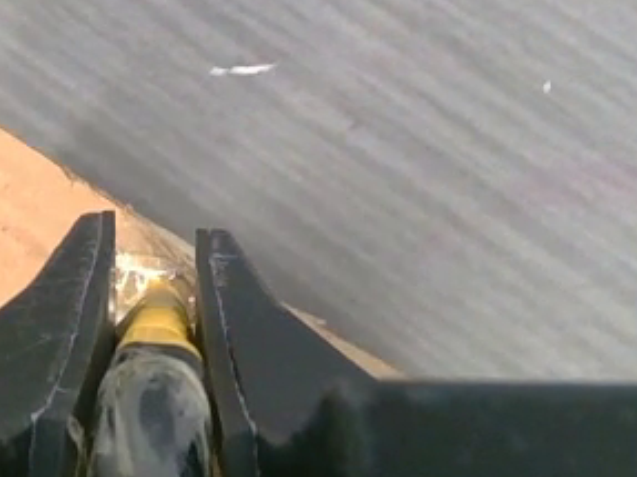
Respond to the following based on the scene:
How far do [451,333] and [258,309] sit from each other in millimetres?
216

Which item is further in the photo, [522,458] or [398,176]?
[398,176]

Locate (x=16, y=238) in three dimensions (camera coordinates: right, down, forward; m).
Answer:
(-0.073, 0.000, 0.203)

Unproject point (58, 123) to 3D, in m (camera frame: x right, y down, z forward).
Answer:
(-0.097, -0.043, 0.313)

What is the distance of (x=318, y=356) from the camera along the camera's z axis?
0.303 feet

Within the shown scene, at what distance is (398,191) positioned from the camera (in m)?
0.321

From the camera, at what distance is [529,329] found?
1.038ft

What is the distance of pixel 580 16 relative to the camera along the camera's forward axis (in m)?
0.340

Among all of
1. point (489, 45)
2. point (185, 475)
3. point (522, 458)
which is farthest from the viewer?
point (489, 45)

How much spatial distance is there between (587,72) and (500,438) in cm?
32.1

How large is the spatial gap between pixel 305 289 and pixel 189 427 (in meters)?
0.228

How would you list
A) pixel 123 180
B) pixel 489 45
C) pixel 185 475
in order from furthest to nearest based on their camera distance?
pixel 489 45
pixel 123 180
pixel 185 475

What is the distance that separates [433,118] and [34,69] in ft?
0.495

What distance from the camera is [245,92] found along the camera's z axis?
0.322 metres

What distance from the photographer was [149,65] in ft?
1.051

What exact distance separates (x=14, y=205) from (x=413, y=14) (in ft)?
0.612

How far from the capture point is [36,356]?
0.283ft

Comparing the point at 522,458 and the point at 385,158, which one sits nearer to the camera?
the point at 522,458

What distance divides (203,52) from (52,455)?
0.274 meters

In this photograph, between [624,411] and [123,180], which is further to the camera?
[123,180]

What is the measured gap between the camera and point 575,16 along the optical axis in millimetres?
339

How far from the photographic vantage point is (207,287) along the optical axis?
0.364ft

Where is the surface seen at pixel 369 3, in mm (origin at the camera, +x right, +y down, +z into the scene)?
(19, -90, 333)
